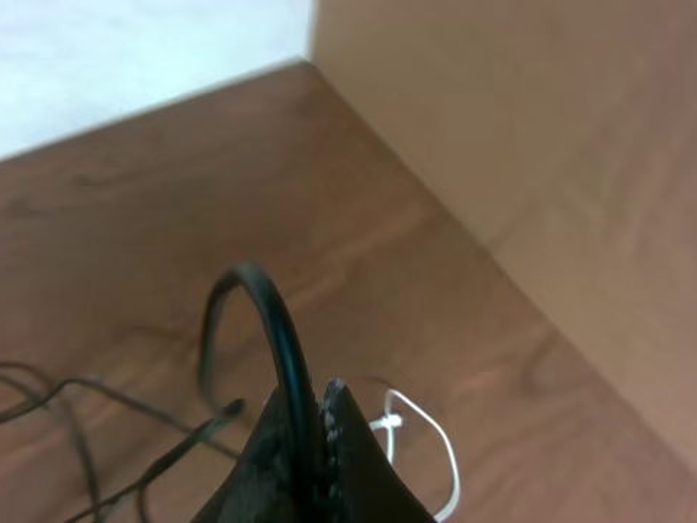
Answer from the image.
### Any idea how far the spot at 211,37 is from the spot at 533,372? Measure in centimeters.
Around 56.9 cm, point to point.

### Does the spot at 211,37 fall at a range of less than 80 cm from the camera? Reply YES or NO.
YES.

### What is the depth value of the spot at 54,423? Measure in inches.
The spot at 54,423 sits about 16.1 in away.

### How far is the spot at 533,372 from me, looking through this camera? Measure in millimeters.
548 mm, roughly.

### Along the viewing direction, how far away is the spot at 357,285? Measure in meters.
Its depth is about 0.554 m.

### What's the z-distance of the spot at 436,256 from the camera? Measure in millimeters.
Roughly 599 mm.

